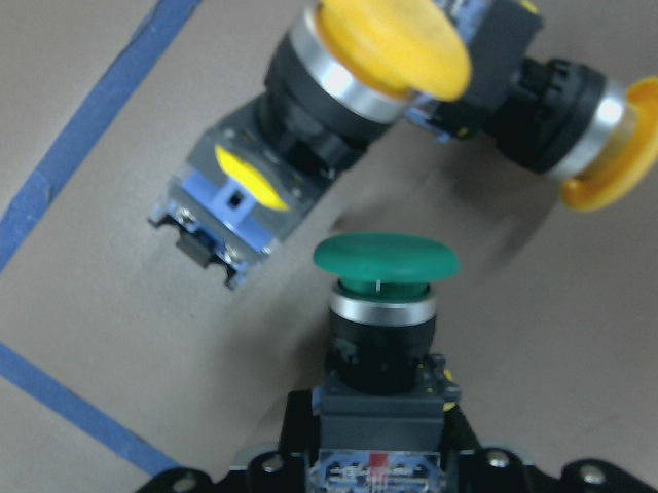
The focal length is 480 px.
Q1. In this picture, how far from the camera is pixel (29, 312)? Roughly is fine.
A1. The depth is 15 cm.

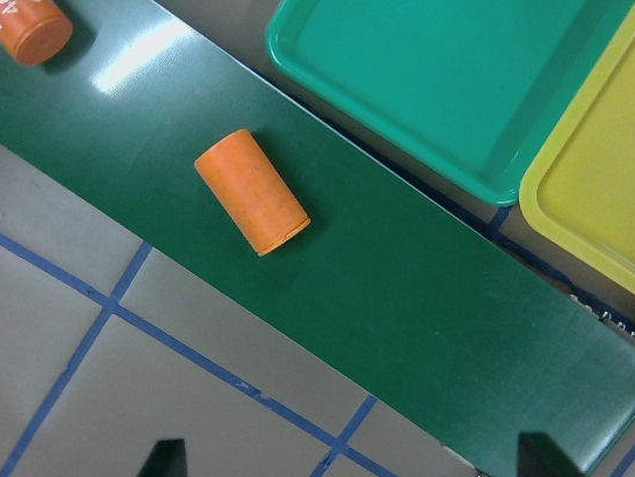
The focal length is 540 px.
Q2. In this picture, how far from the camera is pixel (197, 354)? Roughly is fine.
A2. The depth is 49 cm.

